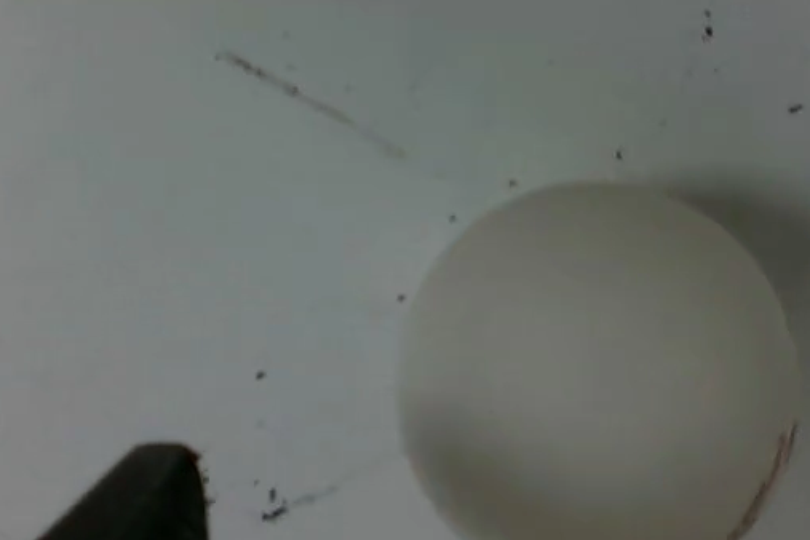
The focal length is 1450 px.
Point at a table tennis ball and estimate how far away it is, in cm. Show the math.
Position in the image: (598, 390)
Opposite edges: (400, 386), (799, 386)
Size in the image = 799 - 400 = 399 px
Real size ≈ 3.8 cm
Distance from the camera = focal length · real size / size in the image = 1450 · 3.8 / 399 = 13.8 cm
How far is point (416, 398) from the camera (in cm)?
14.0
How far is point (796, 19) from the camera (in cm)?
16.4
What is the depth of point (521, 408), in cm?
13.0
